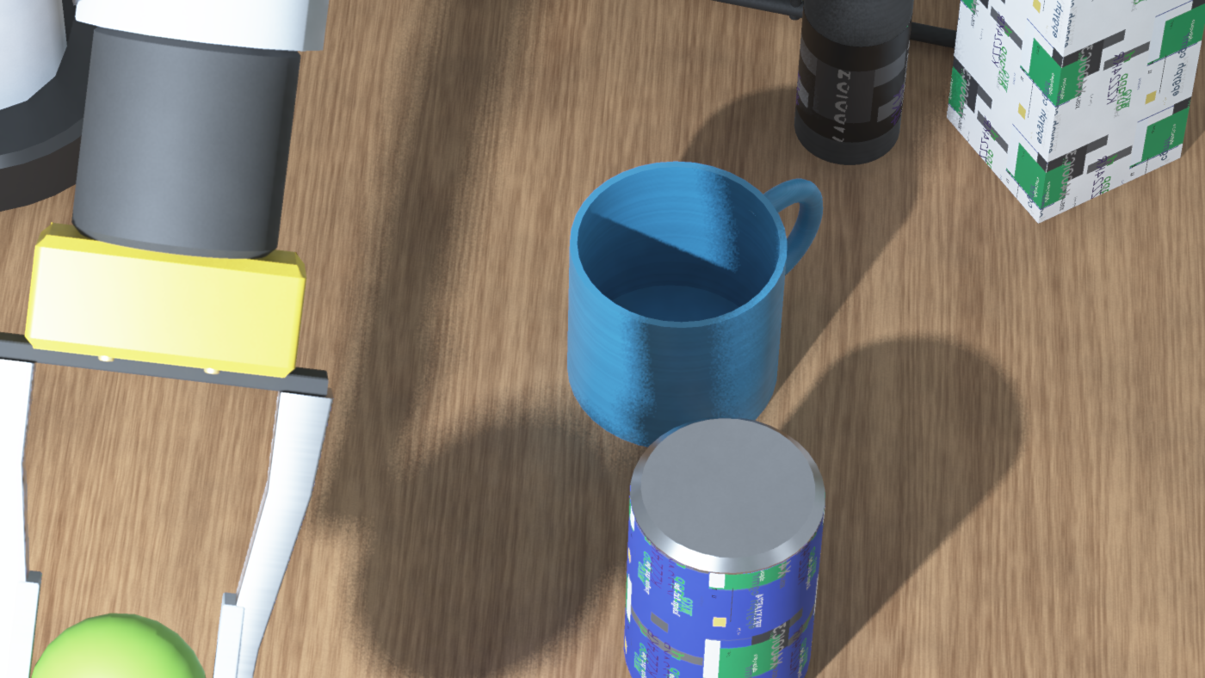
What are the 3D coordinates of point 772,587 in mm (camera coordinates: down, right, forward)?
(93, 64, 1652)

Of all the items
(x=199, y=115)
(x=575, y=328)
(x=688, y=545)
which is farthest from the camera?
(x=575, y=328)

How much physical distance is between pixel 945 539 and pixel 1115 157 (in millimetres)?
206

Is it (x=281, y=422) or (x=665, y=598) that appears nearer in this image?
(x=281, y=422)

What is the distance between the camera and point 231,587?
1.759m

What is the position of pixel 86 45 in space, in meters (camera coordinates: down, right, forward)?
(-0.127, -0.223, 1.895)

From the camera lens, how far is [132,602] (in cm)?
175.3

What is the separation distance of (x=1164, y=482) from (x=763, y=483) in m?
0.222

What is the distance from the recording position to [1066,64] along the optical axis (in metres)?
1.810

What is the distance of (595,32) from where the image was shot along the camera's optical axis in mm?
1953

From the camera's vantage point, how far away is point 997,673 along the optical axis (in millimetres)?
1740

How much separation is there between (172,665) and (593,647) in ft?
1.163

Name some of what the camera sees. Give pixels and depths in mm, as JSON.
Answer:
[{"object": "mug", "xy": [680, 273], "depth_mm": 1850}]

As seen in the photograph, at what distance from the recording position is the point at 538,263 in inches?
73.55

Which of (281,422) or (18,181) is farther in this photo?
(18,181)

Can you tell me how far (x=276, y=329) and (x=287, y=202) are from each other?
48.7 centimetres

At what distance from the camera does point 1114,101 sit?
1.850 meters

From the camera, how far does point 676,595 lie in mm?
1658
